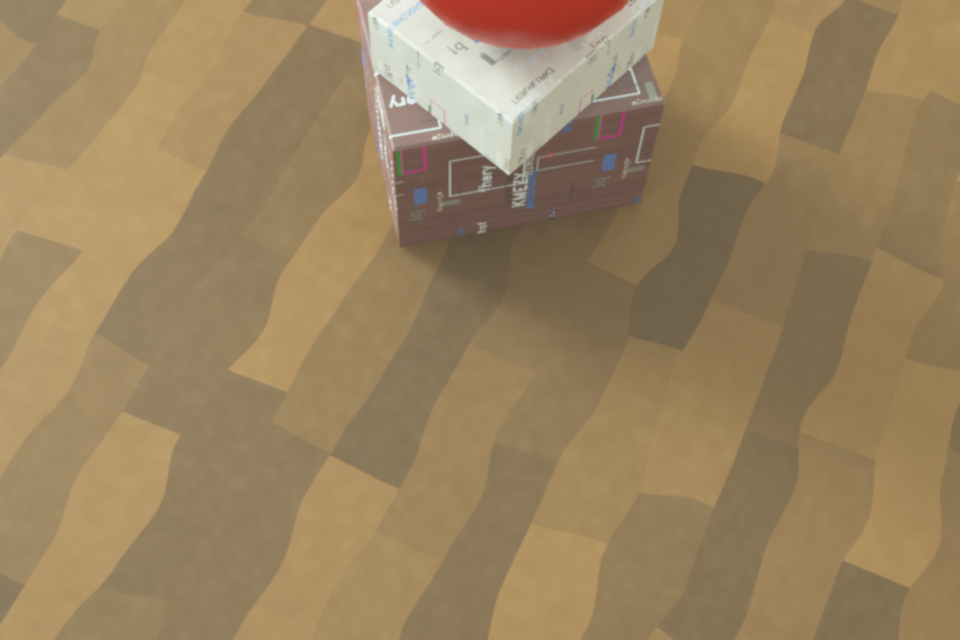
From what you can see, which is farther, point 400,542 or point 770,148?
point 770,148

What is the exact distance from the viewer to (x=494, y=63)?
1.179ft

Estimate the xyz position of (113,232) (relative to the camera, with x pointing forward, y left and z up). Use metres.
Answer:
(0.430, 0.127, 0.030)

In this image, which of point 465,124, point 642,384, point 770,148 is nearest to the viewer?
point 465,124

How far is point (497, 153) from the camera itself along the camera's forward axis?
36.9cm

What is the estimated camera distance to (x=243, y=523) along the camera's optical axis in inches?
15.06

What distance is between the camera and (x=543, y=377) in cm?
40.7

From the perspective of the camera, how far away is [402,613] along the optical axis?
371 mm

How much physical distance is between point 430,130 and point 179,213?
0.349 feet

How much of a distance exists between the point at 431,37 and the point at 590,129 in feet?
0.200

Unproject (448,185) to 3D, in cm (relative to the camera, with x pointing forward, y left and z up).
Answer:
(40.1, 1.0, 4.3)

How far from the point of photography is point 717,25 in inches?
18.82

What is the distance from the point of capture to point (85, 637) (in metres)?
0.366

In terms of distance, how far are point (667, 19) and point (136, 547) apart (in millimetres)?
275

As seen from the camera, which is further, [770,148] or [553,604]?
[770,148]

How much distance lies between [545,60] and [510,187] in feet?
0.197

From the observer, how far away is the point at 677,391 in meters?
0.406

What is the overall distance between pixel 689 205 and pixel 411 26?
129mm

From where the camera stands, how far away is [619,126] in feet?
1.291

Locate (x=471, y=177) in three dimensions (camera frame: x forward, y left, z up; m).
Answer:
(0.400, 0.003, 0.046)

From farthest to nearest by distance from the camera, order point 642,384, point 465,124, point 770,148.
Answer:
point 770,148 > point 642,384 > point 465,124

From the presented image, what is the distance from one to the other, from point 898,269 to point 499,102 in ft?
0.541
